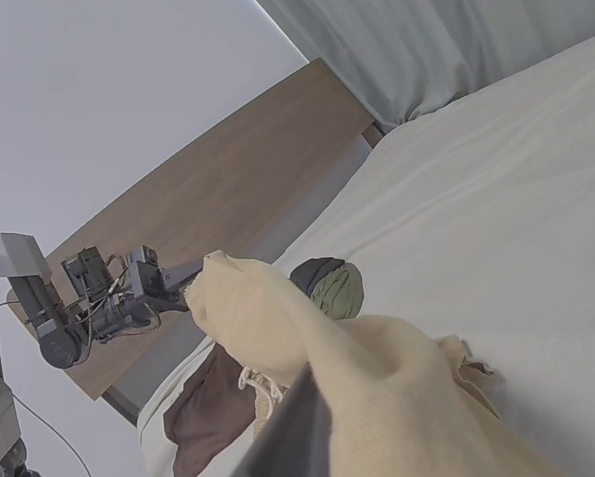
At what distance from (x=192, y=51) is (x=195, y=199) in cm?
62.7

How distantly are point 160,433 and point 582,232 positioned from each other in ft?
2.971

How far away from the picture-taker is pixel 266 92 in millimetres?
1281

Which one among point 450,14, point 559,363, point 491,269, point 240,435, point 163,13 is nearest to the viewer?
point 559,363

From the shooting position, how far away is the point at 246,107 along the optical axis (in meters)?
1.236

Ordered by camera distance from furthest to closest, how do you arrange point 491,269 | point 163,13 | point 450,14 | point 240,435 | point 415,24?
point 163,13 → point 415,24 → point 450,14 → point 240,435 → point 491,269

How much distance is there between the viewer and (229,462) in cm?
50.4

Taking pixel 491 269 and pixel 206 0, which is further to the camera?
pixel 206 0

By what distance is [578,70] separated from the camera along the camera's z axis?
23.46 inches

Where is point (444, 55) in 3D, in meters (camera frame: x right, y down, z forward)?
(0.521, -0.641, 1.035)

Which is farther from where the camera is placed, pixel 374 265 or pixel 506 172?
pixel 374 265

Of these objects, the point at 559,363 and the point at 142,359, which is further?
the point at 142,359

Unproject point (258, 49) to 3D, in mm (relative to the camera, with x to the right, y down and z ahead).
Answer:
(-191, -819, 1367)

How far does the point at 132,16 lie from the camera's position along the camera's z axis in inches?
44.32

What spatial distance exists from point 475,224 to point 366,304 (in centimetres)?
22.8

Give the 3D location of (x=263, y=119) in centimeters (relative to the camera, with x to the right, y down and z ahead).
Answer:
(-13.7, -45.0, 126.0)

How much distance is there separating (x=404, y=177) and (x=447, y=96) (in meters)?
0.516

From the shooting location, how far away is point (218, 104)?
4.147 ft

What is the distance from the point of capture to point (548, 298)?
0.315 meters

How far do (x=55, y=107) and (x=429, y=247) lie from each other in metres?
1.224

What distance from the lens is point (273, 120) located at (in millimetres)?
1276

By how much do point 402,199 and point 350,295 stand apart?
12.75 inches

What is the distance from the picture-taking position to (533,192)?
1.489 ft
